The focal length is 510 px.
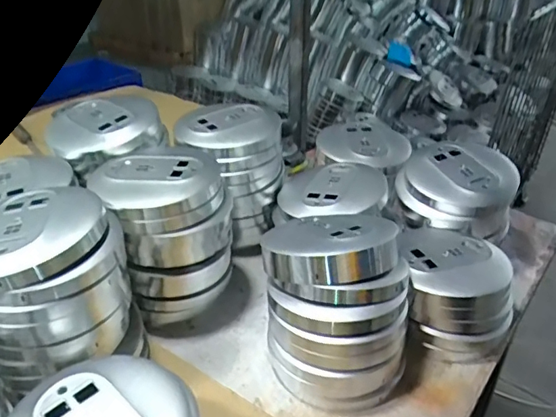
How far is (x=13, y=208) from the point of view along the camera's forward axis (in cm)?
45.6

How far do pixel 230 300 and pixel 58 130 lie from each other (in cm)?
28.8

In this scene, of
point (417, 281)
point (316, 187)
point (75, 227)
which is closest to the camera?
point (75, 227)

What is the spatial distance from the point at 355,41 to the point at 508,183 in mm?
1020

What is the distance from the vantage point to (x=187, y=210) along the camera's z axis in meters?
0.527

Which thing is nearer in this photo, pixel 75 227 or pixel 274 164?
pixel 75 227

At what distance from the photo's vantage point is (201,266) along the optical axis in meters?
0.546

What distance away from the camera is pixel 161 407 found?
1.227 ft

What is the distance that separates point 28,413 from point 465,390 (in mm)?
394

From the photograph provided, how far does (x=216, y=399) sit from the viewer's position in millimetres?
491

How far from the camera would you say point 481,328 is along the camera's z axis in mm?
527

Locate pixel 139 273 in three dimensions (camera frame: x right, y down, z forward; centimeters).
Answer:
(-14.2, 6.7, 52.5)

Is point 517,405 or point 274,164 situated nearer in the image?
point 274,164

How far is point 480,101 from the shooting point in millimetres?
1568

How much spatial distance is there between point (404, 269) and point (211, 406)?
22.7 cm

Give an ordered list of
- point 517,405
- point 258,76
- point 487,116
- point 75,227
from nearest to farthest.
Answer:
1. point 75,227
2. point 517,405
3. point 487,116
4. point 258,76

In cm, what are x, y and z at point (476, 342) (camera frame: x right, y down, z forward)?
(20.7, 14.0, 53.2)

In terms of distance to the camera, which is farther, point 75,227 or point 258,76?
point 258,76

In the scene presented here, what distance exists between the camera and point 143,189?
0.504 metres

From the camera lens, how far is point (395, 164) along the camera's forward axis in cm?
71.4

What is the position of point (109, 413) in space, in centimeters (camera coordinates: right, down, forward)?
(-12.2, 14.7, 36.7)

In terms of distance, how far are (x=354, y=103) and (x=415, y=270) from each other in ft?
3.249

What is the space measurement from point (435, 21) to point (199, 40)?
82.5 centimetres
